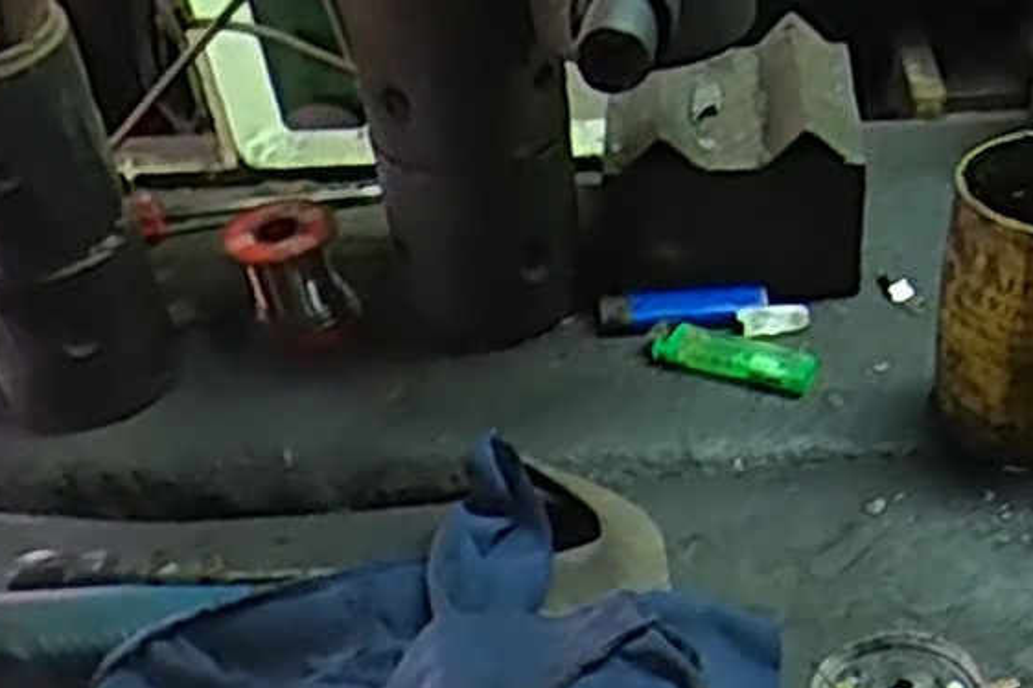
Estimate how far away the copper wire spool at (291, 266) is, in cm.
66.2
